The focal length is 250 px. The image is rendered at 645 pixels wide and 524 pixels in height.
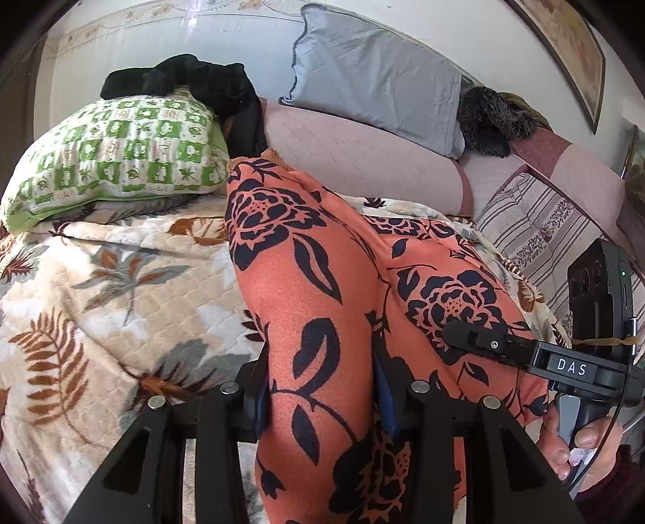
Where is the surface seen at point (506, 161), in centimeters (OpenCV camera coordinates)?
(69.6, -43.7, 65.9)

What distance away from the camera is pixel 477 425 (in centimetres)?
6.0

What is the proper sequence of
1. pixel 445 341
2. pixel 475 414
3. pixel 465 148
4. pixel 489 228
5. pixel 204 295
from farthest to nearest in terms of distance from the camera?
1. pixel 465 148
2. pixel 489 228
3. pixel 204 295
4. pixel 445 341
5. pixel 475 414

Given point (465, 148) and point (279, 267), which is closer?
point (279, 267)

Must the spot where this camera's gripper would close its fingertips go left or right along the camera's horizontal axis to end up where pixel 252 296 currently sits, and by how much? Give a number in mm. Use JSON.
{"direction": "left", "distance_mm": 31}

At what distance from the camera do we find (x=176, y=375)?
191 millimetres

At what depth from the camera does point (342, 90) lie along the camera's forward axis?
0.53m

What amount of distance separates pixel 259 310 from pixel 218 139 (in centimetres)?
48.3

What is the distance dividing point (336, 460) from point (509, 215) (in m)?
0.87

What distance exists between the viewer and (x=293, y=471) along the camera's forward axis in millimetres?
67

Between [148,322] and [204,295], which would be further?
[204,295]

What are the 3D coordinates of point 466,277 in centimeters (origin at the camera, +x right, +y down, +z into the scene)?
(11.5, 0.0, 17.2)

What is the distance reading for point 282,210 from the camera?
0.445ft

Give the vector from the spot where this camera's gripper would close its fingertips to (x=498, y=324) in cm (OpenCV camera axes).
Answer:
(12.8, 0.0, 1.2)

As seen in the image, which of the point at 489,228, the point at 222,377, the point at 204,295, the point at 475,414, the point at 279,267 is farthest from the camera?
the point at 489,228

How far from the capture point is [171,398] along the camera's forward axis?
164mm

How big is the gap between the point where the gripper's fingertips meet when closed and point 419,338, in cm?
6.5

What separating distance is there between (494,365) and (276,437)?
0.478 feet

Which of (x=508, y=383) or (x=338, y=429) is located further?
(x=508, y=383)

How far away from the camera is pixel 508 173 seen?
0.65m

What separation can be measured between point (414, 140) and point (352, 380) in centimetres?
78.5

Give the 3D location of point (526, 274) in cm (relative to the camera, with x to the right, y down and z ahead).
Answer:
(61.7, -0.9, 55.6)

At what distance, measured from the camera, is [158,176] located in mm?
311

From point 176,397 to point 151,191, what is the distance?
13.10 inches

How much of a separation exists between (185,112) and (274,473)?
1.641 feet

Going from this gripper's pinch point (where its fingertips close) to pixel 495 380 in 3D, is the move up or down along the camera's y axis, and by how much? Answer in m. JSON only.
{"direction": "down", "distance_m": 0.035}

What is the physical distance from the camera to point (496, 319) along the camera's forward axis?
146mm
